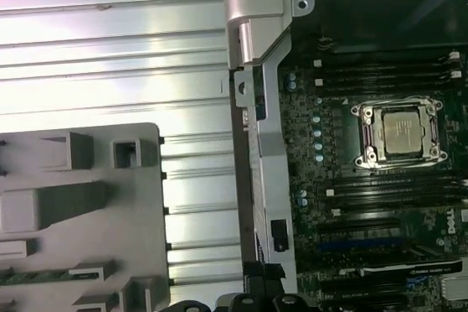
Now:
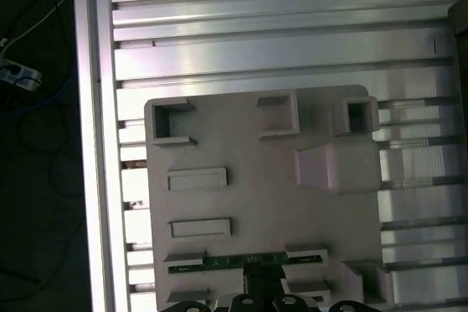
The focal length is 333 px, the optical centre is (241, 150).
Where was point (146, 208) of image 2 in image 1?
out of view
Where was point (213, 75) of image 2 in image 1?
[24, 113]
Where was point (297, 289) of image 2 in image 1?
[82, 302]
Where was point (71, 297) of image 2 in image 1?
hidden
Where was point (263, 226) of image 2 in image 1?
[61, 247]
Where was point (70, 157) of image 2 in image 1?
hidden
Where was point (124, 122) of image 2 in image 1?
out of view
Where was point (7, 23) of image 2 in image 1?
out of view
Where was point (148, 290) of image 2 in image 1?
out of view
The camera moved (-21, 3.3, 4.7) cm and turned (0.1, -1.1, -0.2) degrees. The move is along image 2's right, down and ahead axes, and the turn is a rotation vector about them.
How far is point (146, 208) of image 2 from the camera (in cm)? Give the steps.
Match in image 1: out of view, so can't triangulate
Depth by eye ≈ 32.3 cm
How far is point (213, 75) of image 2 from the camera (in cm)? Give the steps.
Match in image 1: (24, 113)
Lens distortion: small
Without the rotation = (24, 113) rotated by (-0.1, 1.1, 0.2) degrees = (33, 113)
Shift in x = 33 - 213 = -180 px
Pixels from centre = 33 - 241 = -208 px
Depth = (focal length × move right - pixels from centre × move ahead) / shift = (333 × (-21) - (-208) × 4.7) / (-180) = (-6993 - (-977.6)) / (-180) = -6015.4 / (-180) = 33.4 cm
